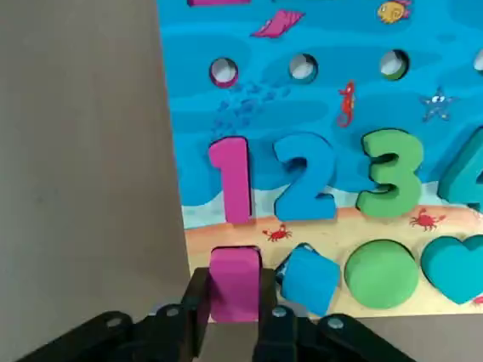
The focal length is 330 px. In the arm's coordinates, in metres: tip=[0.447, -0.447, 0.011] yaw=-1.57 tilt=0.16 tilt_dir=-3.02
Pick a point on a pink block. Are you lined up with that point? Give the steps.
Pink block: at (235, 267)
Where the gripper would land: (235, 285)
Error right in the picture ≈ 0.000 m
Error up in the picture ≈ 0.012 m
Picture right, in the arm's axes = (cos(yaw), sin(yaw)) = (cos(-1.57), sin(-1.57)) = (0.001, -1.000)
Picture up, in the arm's axes = (-sin(yaw), cos(yaw)) = (1.000, 0.001)
Move = error right · picture right + error up · picture up = 0.000 · (0.001, -1.000) + 0.012 · (1.000, 0.001) = (0.012, 0.000) m
Target = tip + move = (0.447, -0.447) + (0.012, 0.000) = (0.459, -0.447) m
Distance to move = √(0.012² + 0.000²) = 0.012 m
Lined up (within 0.02 m)? 0.012 < 0.02, so yes
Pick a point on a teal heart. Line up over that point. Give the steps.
Teal heart: at (466, 268)
Where the gripper would land: (235, 285)
Error right in the picture ≈ 0.112 m
Error up in the picture ≈ 0.005 m
Picture right, in the arm's axes = (cos(yaw), sin(yaw)) = (cos(-1.57), sin(-1.57)) = (0.001, -1.000)
Picture up, in the arm's axes = (-sin(yaw), cos(yaw)) = (1.000, 0.001)
Move = error right · picture right + error up · picture up = 0.112 · (0.001, -1.000) + 0.005 · (1.000, 0.001) = (0.005, -0.112) m
Target = tip + move = (0.447, -0.447) + (0.005, -0.112) = (0.452, -0.559) m
Distance to move = √(0.005² + (-0.112)²) = 0.112 m
Already lined up (within 0.02 m)? 0.112 ≥ 0.02, so no
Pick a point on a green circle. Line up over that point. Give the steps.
Green circle: at (381, 271)
Where the gripper would land: (235, 285)
Error right in the picture ≈ 0.070 m
Error up in the picture ≈ 0.004 m
Picture right, in the arm's axes = (cos(yaw), sin(yaw)) = (cos(-1.57), sin(-1.57)) = (0.001, -1.000)
Picture up, in the arm's axes = (-sin(yaw), cos(yaw)) = (1.000, 0.001)
Move = error right · picture right + error up · picture up = 0.070 · (0.001, -1.000) + 0.004 · (1.000, 0.001) = (0.004, -0.070) m
Target = tip + move = (0.447, -0.447) + (0.004, -0.070) = (0.451, -0.517) m
Distance to move = √(0.004² + (-0.070)²) = 0.070 m
Already lined up (within 0.02 m)? 0.070 ≥ 0.02, so no
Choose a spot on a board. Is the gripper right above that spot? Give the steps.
Board: at (345, 104)
Where the gripper would land: (235, 285)
Error right in the picture ≈ 0.049 m
Error up in the picture ≈ 0.083 m
Picture right, in the arm's axes = (cos(yaw), sin(yaw)) = (cos(-1.57), sin(-1.57)) = (0.001, -1.000)
Picture up, in the arm's axes = (-sin(yaw), cos(yaw)) = (1.000, 0.001)
Move = error right · picture right + error up · picture up = 0.049 · (0.001, -1.000) + 0.083 · (1.000, 0.001) = (0.083, -0.049) m
Target = tip + move = (0.447, -0.447) + (0.083, -0.049) = (0.530, -0.496) m
Distance to move = √(0.083² + (-0.049)²) = 0.096 m
Lined up (within 0.02 m)? 0.096 ≥ 0.02, so no
